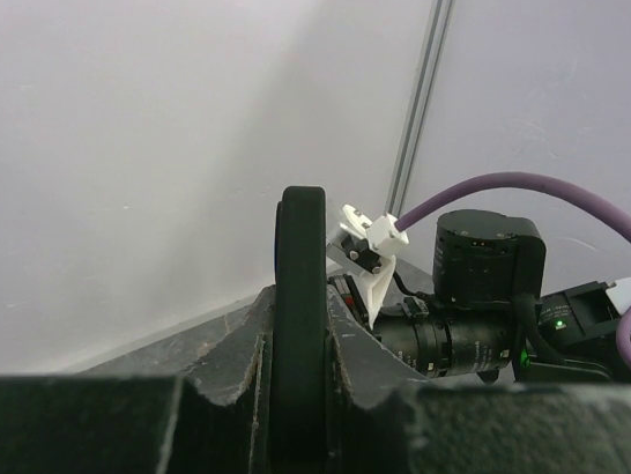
camera distance: the surface at (x=461, y=57) less than the surface at (x=54, y=76)? Write 1 for yes and 0 for no. 0
depth check: the surface at (x=453, y=312) vs the surface at (x=182, y=238), which is farther
Reply in plain English. Out of the surface at (x=453, y=312) and the surface at (x=182, y=238), the one further from the camera is the surface at (x=182, y=238).
Determine the distance from the surface at (x=453, y=312) to the surface at (x=461, y=57). [meters] Reply in plain English. The real-world distance between the surface at (x=453, y=312) and the surface at (x=461, y=57) is approximately 0.659 m.
